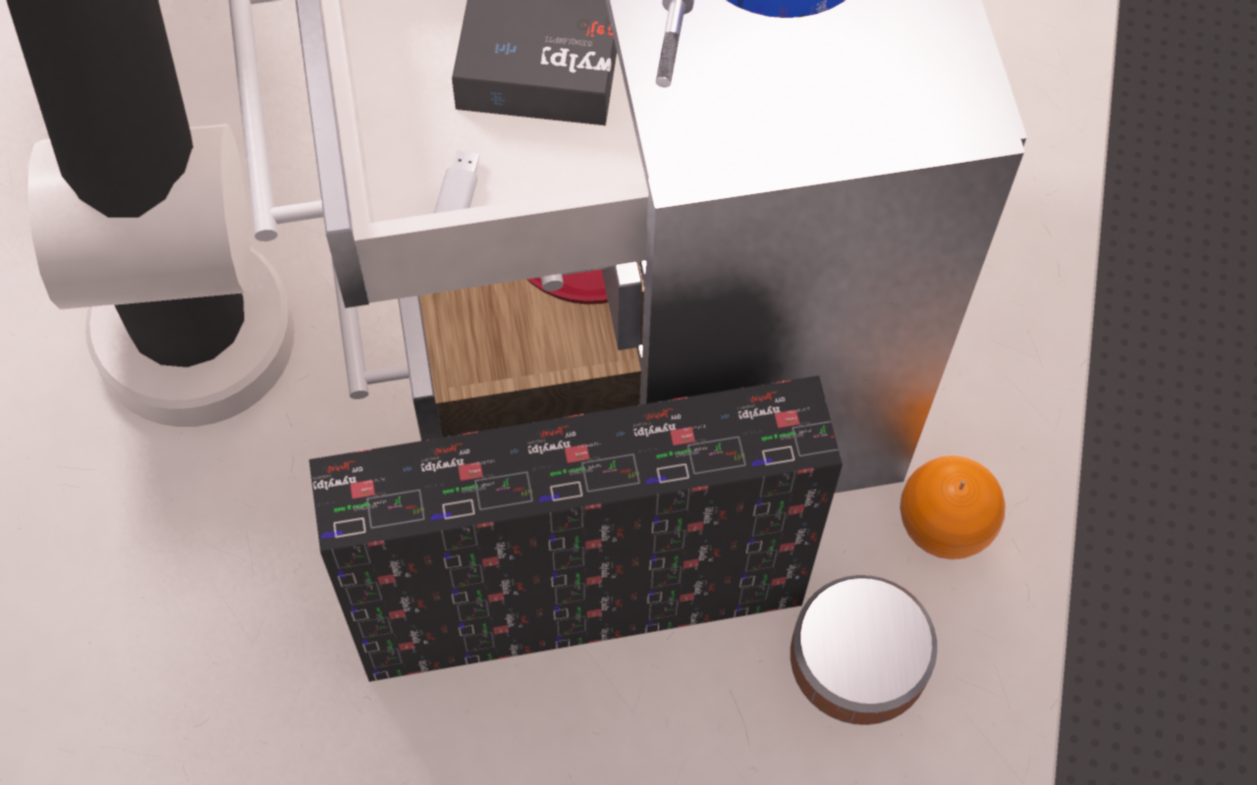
1. Tell me how far into the scene the can at (863, 650) sits, measured from the camera. Round it.
109 centimetres
2. Which is nearer in depth, the USB stick at (459, 183) or point (268, 62)?
the USB stick at (459, 183)
3. Find the distance between the box at (577, 526) and point (389, 107). Round it.
24 centimetres
4. Distance of point (389, 107) from the lens? Round it.
95 centimetres
5. Say the depth of the box at (577, 526). Round it.
95 centimetres
6. Does the bolt at (671, 39) fall at a range of less than 200 centimetres from the camera? (Y/N)
Y
7. Now find how far the USB stick at (459, 183) is from the can at (863, 650). Round it.
38 centimetres
8. Can you estimate how far the bolt at (671, 39) is from point (881, 488)? Round it.
42 centimetres
